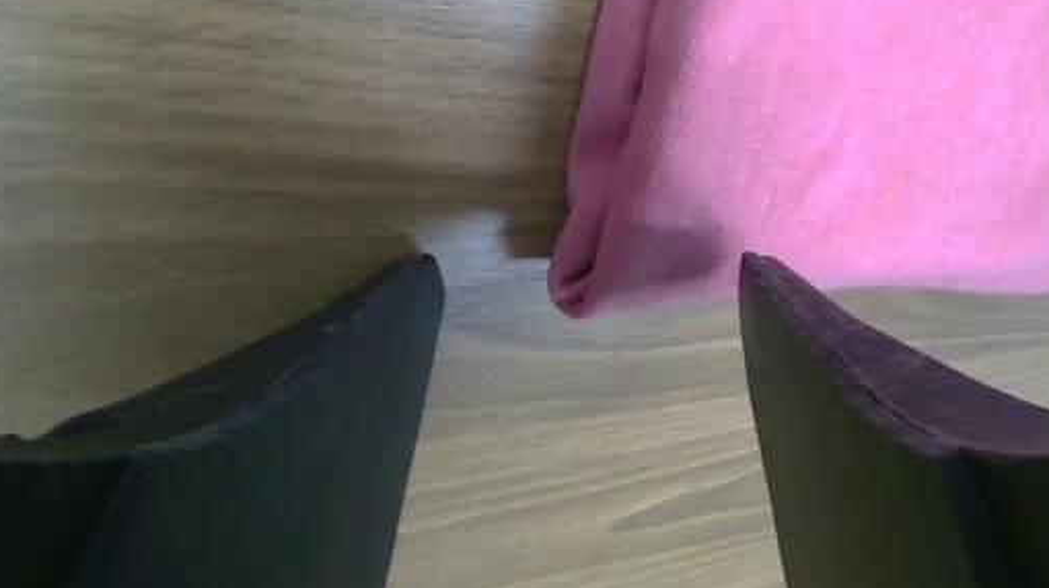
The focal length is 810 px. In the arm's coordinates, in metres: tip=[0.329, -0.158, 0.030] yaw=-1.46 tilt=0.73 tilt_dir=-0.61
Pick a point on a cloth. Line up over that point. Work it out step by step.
Cloth: pixel (934, 27)
Where the gripper would land: (582, 266)
Gap right in the image ≈ 0.085 m
Gap up in the image ≈ 0.038 m
Image right, in the arm's axes = (cos(yaw), sin(yaw)) = (cos(-1.46), sin(-1.46)) = (0.111, -0.994)
Image up, in the arm's axes = (-sin(yaw), cos(yaw)) = (0.994, 0.111)
Move = gap right × image right + gap up × image up = 0.085 × (0.111, -0.994) + 0.038 × (0.994, 0.111) = (0.047, -0.080) m
Target = tip + move = (0.329, -0.158) + (0.047, -0.080) = (0.376, -0.238) m
Distance to move = √(0.047² + (-0.080)²) = 0.093 m
Already lined up (within 0.02 m)? 0.093 ≥ 0.02, so no
